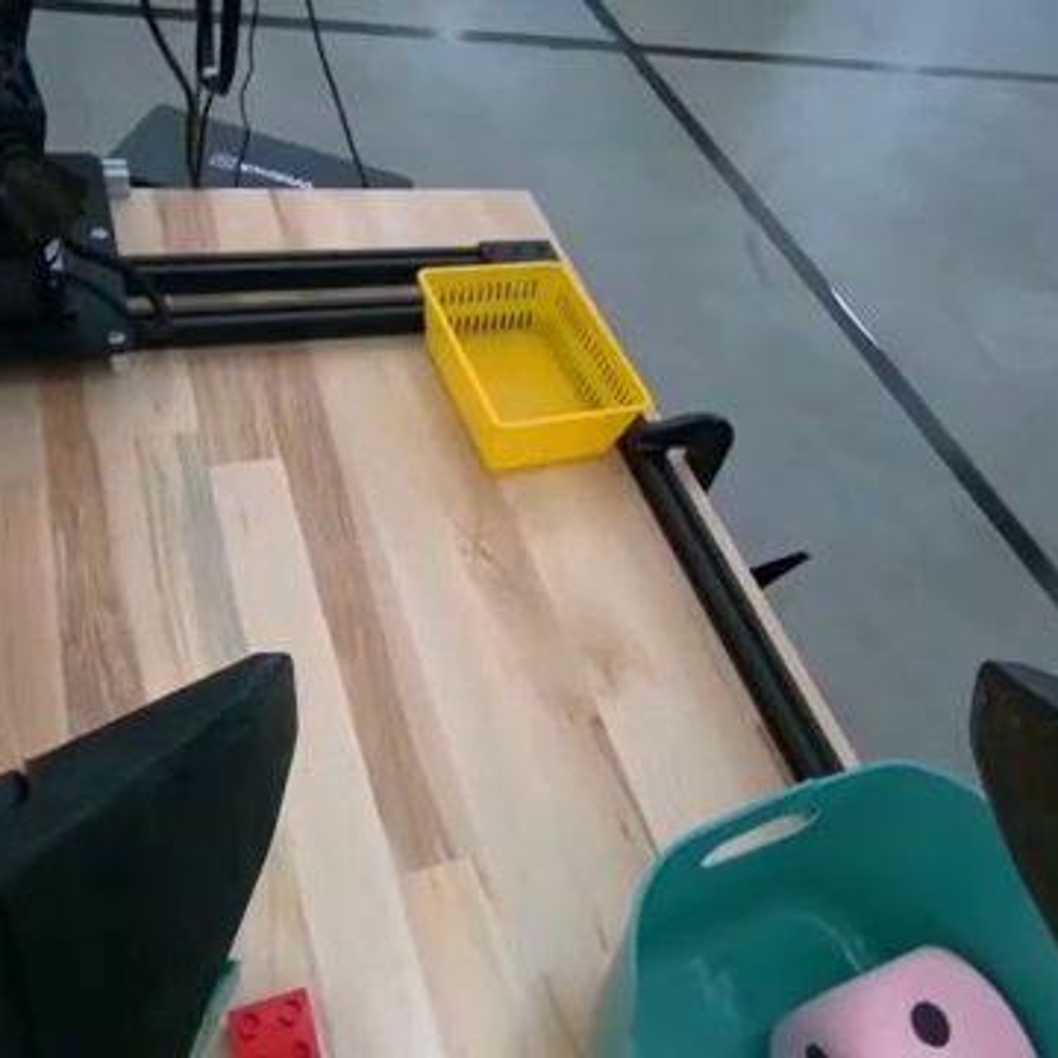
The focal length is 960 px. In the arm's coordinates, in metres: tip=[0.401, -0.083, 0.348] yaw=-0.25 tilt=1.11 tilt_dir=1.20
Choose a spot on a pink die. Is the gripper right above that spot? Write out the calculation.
Pink die: pixel (918, 1012)
Where the gripper would land: below the picture
Gap right in the picture ≈ 0.207 m
Gap up in the picture ≈ 0.055 m
Picture right, in the arm's axes = (cos(yaw), sin(yaw)) = (cos(-0.25), sin(-0.25)) = (0.969, -0.247)
Picture up, in the arm's axes = (-sin(yaw), cos(yaw)) = (0.247, 0.969)
Move = gap right · picture right + gap up · picture up = 0.207 · (0.969, -0.247) + 0.055 · (0.247, 0.969) = (0.214, 0.002) m
Target = tip + move = (0.401, -0.083) + (0.214, 0.002) = (0.615, -0.081) m
Distance to move = √(0.214² + 0.002²) = 0.214 m
Lined up (within 0.02 m)? 0.214 ≥ 0.02, so no
